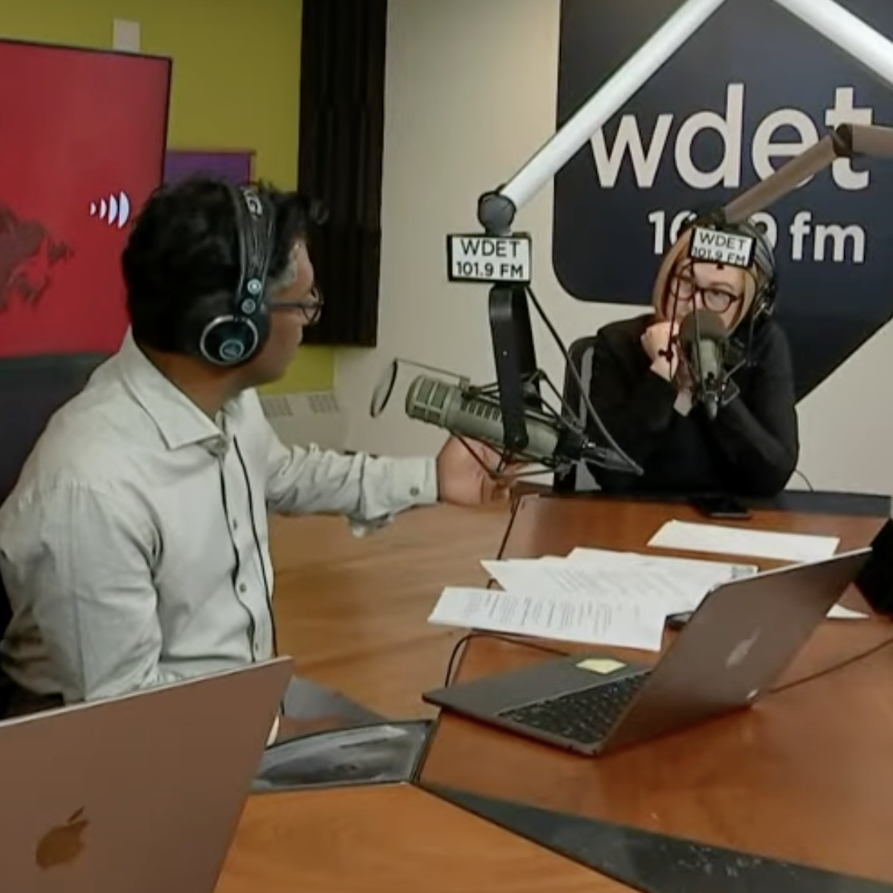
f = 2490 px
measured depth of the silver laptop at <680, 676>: 2.2 m
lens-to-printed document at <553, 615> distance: 2.7 m
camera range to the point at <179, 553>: 2.6 m
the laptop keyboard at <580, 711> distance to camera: 2.3 m
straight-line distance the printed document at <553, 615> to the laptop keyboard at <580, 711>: 0.4 m
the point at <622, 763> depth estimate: 2.2 m
